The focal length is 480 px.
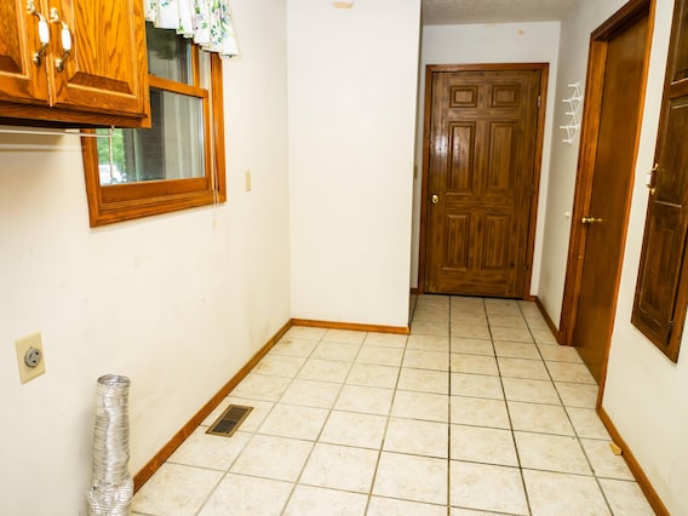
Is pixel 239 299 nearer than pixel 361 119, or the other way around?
pixel 239 299

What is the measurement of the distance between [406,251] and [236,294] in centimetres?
134

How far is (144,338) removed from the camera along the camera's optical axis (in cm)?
194

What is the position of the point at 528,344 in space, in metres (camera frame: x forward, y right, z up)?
(3.45, 1.34, -0.63)

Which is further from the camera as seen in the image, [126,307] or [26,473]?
[126,307]

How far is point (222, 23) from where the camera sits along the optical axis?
2.15m

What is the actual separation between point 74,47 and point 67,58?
1.6 inches

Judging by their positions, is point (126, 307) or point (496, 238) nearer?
point (126, 307)

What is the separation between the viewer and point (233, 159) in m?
2.63

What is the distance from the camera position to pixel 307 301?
3.75m

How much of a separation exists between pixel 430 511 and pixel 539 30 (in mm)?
3897

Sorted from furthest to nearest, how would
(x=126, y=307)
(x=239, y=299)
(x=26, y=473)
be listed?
1. (x=239, y=299)
2. (x=126, y=307)
3. (x=26, y=473)

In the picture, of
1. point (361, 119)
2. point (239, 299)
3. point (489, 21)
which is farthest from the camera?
point (489, 21)

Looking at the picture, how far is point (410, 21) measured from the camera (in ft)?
10.4

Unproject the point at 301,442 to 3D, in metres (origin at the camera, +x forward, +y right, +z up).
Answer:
(2.25, -0.20, -0.87)

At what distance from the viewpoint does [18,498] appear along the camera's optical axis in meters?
1.39

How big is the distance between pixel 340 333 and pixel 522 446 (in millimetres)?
1689

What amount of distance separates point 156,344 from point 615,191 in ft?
8.38

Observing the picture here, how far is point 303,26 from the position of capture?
3.32 meters

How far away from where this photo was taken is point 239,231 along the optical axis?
108 inches

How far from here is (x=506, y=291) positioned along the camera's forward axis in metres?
4.56

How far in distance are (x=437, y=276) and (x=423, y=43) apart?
7.05ft

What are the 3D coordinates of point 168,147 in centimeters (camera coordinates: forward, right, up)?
(214, -78, 49)
